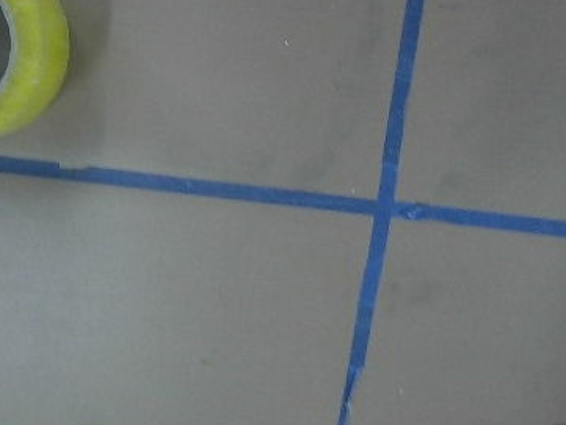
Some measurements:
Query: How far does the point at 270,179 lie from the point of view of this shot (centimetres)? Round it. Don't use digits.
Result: Forty-two centimetres.
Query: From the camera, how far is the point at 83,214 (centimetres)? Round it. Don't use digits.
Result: Forty-two centimetres.
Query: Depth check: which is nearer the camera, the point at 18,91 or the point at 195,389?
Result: The point at 18,91.
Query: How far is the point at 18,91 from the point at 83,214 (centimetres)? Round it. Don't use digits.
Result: Nine centimetres.
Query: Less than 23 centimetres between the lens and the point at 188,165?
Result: No.
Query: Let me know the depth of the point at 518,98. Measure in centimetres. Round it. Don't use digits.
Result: Forty-two centimetres.
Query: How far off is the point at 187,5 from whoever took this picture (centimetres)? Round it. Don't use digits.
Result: Forty centimetres.
